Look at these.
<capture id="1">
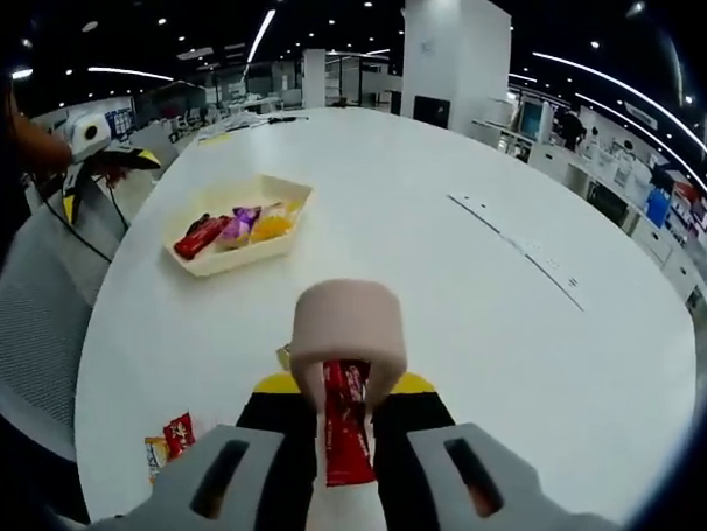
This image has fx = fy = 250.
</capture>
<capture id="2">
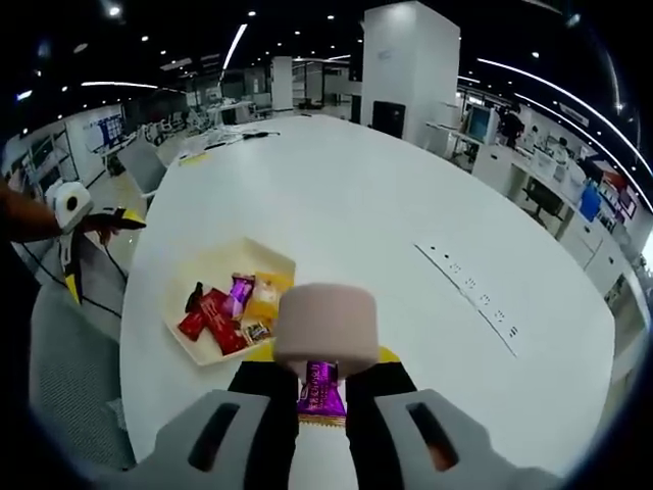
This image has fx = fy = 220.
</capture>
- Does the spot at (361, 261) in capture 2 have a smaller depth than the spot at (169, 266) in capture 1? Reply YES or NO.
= NO.
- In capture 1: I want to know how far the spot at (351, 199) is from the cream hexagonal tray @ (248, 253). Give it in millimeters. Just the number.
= 197
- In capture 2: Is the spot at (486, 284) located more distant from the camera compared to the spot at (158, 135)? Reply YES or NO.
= NO.
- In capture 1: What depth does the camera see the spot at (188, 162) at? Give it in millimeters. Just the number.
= 597
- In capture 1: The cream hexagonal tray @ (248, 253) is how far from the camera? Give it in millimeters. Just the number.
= 231
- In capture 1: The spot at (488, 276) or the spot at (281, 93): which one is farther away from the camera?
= spot at (281, 93)
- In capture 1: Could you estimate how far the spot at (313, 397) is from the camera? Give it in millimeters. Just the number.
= 71
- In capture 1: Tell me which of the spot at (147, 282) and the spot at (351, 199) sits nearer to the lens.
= spot at (147, 282)
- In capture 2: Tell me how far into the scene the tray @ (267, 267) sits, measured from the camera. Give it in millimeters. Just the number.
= 337
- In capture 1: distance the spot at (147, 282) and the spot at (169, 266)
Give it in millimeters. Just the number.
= 37
